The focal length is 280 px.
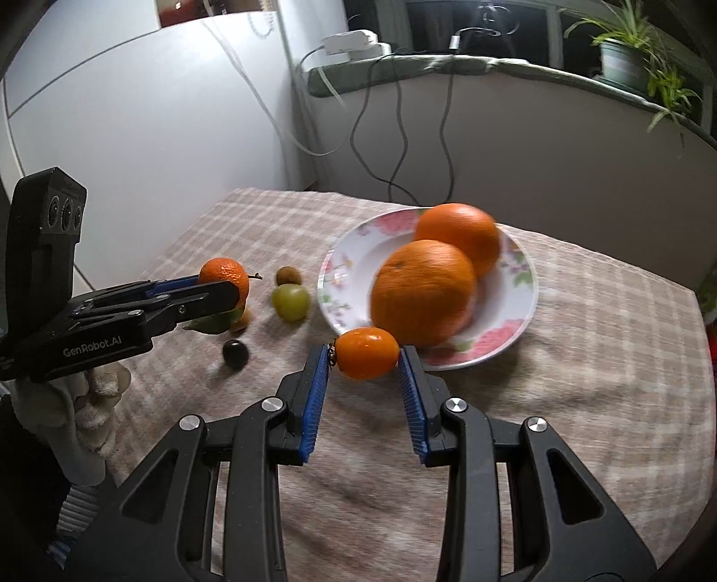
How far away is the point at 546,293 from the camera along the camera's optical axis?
214 millimetres

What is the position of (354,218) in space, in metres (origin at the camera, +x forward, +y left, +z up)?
(0.342, 0.007, 0.081)

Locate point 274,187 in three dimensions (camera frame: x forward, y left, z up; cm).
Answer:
(62.7, 20.9, 23.3)

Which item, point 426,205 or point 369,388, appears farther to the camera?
point 426,205

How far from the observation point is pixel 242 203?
0.44 meters

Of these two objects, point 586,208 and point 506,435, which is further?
point 586,208

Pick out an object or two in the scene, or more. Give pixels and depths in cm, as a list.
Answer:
- flowered plate [359, 254]: 25.6 cm
- brown kiwi-like fruit [288, 275]: 25.6 cm
- green grape [291, 302]: 22.9 cm
- dark grape [235, 354]: 20.4 cm
- small oval kumquat [367, 353]: 11.4 cm

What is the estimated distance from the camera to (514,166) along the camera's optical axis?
1.518 feet

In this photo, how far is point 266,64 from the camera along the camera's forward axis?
46.1cm

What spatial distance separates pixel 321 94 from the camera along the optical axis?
1.760 ft

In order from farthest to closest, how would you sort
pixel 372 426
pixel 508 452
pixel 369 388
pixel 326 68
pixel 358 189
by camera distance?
pixel 358 189
pixel 326 68
pixel 369 388
pixel 372 426
pixel 508 452

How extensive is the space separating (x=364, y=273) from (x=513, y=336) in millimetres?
139

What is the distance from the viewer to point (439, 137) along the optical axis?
1.630 ft

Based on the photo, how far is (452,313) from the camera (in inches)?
6.01

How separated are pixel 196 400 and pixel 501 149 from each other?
61.7cm

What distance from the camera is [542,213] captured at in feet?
1.62

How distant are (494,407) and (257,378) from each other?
0.587 ft

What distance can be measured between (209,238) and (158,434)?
0.978 feet
